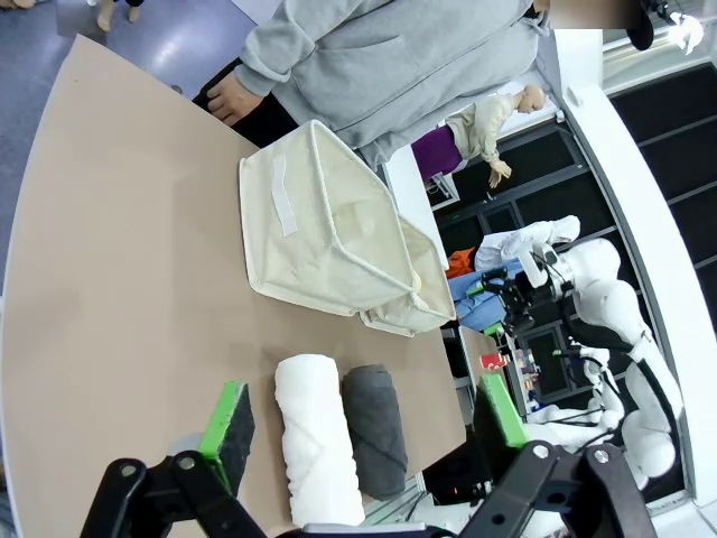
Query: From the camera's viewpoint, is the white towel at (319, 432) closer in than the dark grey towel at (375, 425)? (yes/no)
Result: Yes
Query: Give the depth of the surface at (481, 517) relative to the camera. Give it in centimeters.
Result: The depth is 7.8 centimeters.
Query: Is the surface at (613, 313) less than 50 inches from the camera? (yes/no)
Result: Yes
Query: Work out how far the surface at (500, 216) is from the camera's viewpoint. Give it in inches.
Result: Approximately 170.4 inches.
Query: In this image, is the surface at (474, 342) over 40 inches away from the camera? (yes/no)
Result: Yes
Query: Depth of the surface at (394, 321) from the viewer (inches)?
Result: 31.6 inches.
